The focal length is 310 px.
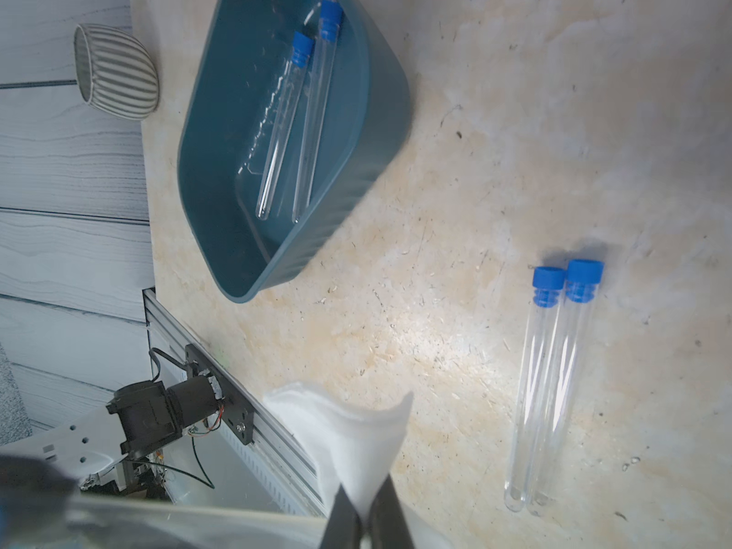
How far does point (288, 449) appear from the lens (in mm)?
390

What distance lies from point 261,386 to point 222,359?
10.3cm

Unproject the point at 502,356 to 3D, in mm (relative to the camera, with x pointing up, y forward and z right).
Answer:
(-51, 203, 91)

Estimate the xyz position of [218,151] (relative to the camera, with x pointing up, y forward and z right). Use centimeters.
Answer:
(11.2, 31.0, -14.5)

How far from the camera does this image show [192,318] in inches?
20.51

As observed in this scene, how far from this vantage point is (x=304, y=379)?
0.35 meters

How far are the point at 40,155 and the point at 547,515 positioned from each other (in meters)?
0.74

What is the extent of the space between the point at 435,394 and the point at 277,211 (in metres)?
0.22

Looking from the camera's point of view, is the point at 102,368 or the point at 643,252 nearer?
the point at 643,252

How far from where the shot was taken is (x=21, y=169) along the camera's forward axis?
0.46 meters

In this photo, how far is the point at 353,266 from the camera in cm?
27.5

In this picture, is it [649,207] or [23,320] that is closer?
[649,207]

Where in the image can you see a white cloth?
(352, 428)

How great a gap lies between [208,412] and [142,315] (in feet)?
1.07

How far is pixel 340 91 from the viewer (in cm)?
24.9

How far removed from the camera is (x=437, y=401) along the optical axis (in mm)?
241

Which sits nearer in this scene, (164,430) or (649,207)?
(649,207)

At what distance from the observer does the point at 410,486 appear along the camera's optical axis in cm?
27.1
